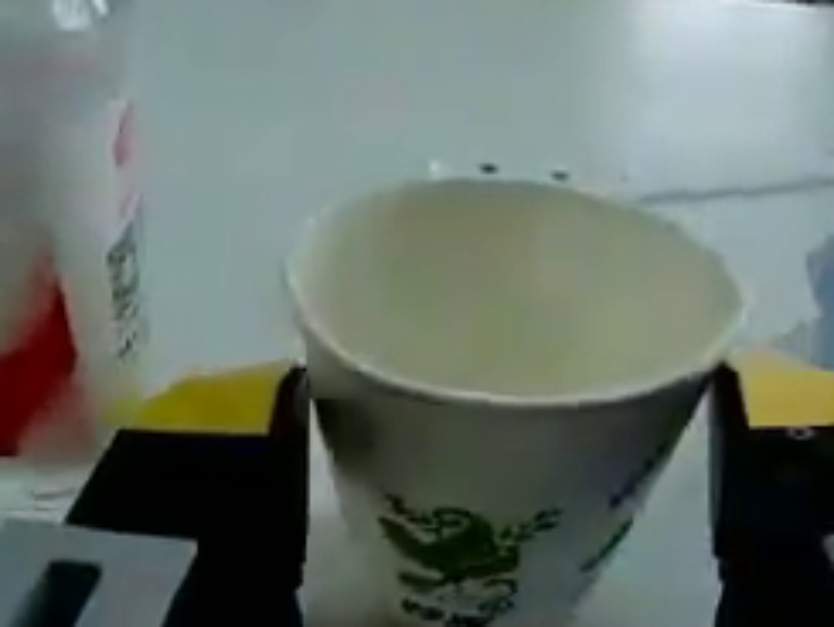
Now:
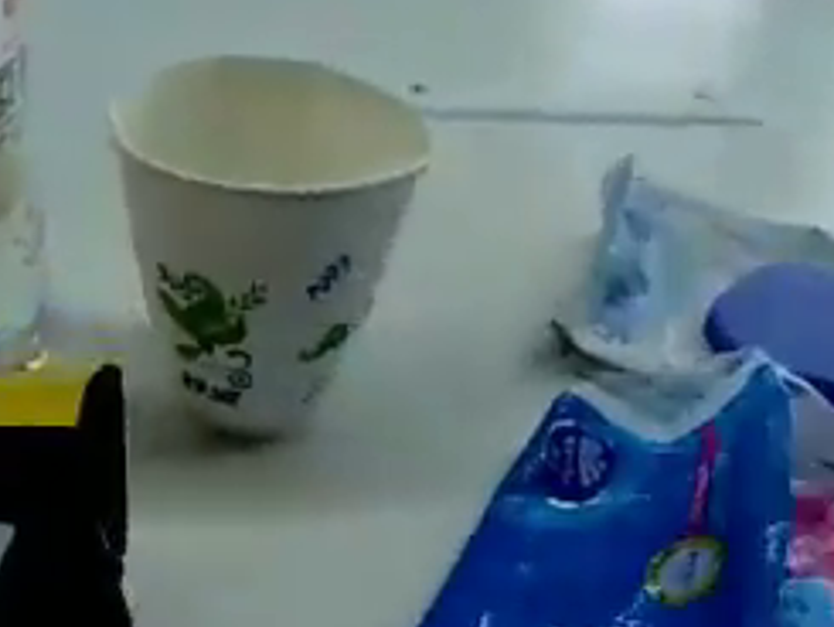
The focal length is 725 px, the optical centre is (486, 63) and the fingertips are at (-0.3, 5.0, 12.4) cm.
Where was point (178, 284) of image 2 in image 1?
[422, 517]
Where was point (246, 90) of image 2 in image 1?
[447, 228]
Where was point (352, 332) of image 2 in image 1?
[635, 520]
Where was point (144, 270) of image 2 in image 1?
[350, 482]
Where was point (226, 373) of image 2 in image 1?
[476, 602]
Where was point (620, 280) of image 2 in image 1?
out of view
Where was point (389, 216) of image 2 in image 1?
[698, 388]
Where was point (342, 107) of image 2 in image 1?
[572, 236]
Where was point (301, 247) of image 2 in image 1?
[612, 458]
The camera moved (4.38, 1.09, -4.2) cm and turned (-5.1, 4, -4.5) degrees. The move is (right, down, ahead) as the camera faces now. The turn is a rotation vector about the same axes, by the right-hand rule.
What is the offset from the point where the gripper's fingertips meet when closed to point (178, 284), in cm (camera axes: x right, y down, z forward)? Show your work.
Match in image 1: (422, 517)
Lens distortion: too large to triangulate
Depth ≈ 13.8 cm
Right of the camera ≈ -6.5 cm
Down from the camera ≈ 4.7 cm
From the fingertips = (right, down, depth) − fingertips = (-6.5, 4.7, 13.8) − (-0.3, 5.0, 12.4) = (-6.2, -0.3, 1.4) cm
Would closing now pinch that exact spot? no
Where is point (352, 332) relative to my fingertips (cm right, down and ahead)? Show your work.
Match in image 1: (635, 520)
Lens distortion: too large to triangulate
Depth ≈ 16.2 cm
Right of the camera ≈ -3.2 cm
Down from the camera ≈ 6.4 cm
From the fingertips = (right, down, depth) − fingertips = (-3.2, 6.4, 16.2) − (-0.3, 5.0, 12.4) = (-2.9, 1.4, 3.8) cm
Would closing now pinch that exact spot? no
